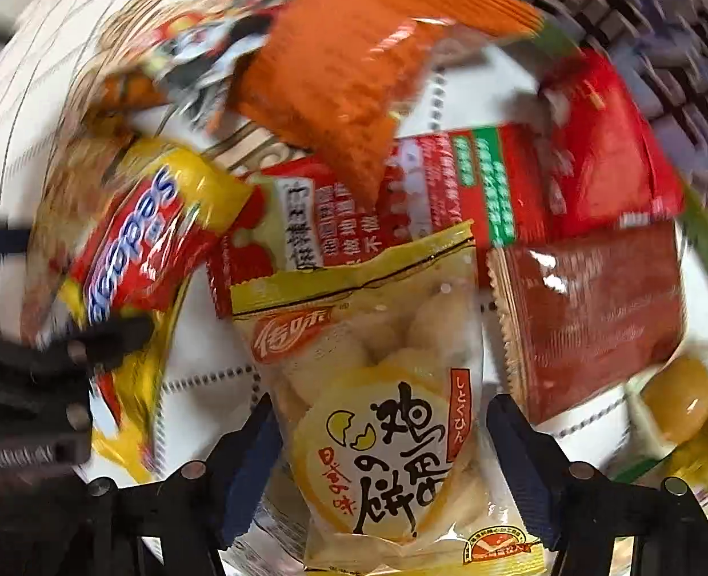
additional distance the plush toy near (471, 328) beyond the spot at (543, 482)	not in this picture
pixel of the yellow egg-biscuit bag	(389, 405)
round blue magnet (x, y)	not in the image
